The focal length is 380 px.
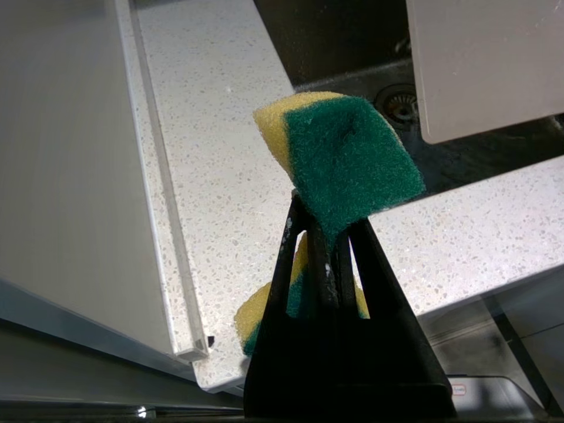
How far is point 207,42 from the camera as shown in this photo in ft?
1.357

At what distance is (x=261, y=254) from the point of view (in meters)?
0.278

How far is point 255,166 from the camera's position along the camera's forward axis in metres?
0.320

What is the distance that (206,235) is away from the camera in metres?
0.285

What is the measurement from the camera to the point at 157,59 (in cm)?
39.5

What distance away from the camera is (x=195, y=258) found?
27.6cm

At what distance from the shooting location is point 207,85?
372 millimetres

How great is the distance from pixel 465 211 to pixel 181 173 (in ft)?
0.760

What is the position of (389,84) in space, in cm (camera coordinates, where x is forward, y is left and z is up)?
(69.3, -19.5, 23.0)

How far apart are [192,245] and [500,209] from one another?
246 millimetres

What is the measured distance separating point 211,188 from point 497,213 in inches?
9.10

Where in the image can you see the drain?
(399, 105)

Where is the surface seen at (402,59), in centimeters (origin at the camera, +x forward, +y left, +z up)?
(73.3, -23.3, 29.4)

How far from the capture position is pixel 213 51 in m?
0.404

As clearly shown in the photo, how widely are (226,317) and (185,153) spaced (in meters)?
0.144
